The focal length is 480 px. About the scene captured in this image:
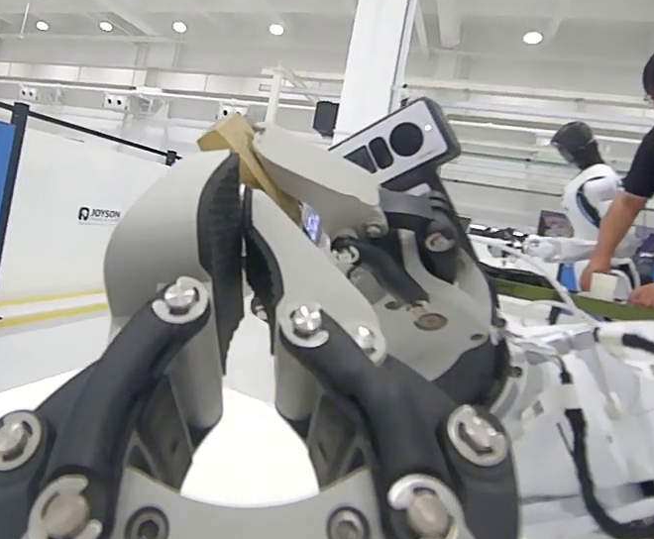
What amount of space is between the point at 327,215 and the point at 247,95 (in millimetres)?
6673

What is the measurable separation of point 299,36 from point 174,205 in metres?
6.857

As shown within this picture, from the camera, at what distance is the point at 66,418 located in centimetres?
8.0

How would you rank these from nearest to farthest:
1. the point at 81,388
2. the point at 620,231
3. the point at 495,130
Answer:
1. the point at 81,388
2. the point at 620,231
3. the point at 495,130

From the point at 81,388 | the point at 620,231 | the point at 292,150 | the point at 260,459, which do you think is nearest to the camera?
the point at 81,388

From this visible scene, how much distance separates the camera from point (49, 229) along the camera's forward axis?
2.466 m

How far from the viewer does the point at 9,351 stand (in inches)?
78.02

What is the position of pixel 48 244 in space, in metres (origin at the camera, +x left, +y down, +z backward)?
(1.568, -0.125, -2.493)

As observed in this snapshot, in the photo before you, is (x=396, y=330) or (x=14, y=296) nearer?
(x=396, y=330)

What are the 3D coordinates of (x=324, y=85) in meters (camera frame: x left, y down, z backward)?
(0.015, -2.452, -6.133)

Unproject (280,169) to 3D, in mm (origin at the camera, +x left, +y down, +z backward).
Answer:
(17, -36, -172)

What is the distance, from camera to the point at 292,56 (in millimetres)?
6282

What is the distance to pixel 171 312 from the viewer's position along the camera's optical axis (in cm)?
9.9

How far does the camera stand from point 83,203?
264.9cm

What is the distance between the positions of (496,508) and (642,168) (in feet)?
6.492

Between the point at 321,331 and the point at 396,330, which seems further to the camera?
the point at 396,330

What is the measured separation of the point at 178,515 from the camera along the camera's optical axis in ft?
0.235

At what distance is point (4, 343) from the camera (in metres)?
2.031

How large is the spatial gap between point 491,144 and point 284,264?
6.811 metres

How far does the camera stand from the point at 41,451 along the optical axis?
0.076 metres

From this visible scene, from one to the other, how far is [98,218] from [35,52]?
559.9 centimetres

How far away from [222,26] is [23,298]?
17.139 ft

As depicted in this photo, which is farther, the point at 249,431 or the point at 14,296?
the point at 14,296
